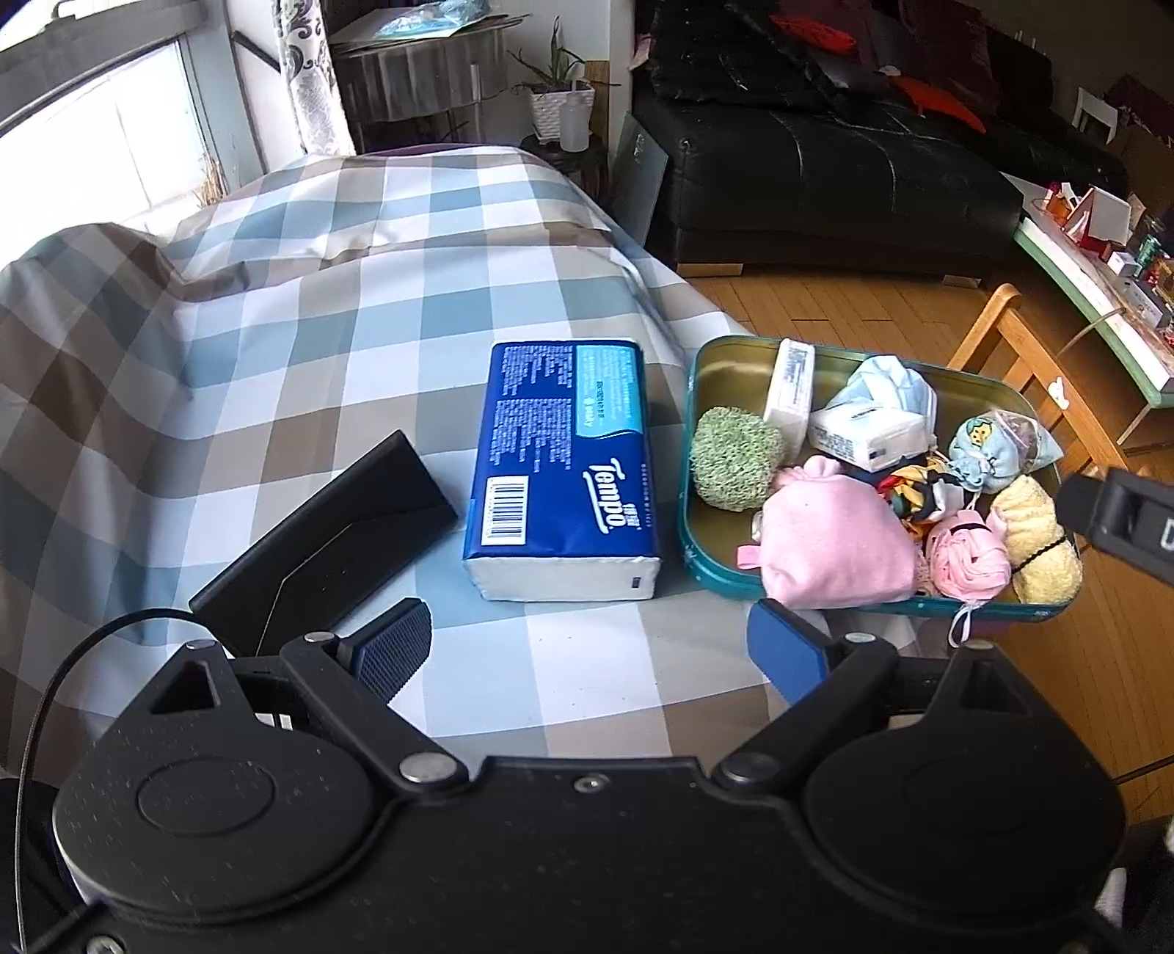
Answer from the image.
To fit around the green scrubber located at (x=734, y=459), the fingers should spread 5.2cm.
To fit around the blue tissue pack located at (x=566, y=463), the fingers should spread 9.3cm.
Looking at the blue tissue pack located at (x=566, y=463) and the pink pouch located at (x=833, y=540), the camera sits closer to the pink pouch.
In this image, the depth of the pink yarn ball located at (x=965, y=555) is roughly 25.6cm.
Looking at the green scrubber located at (x=734, y=459) and the desk located at (x=294, y=316), the camera sits closer to the green scrubber.
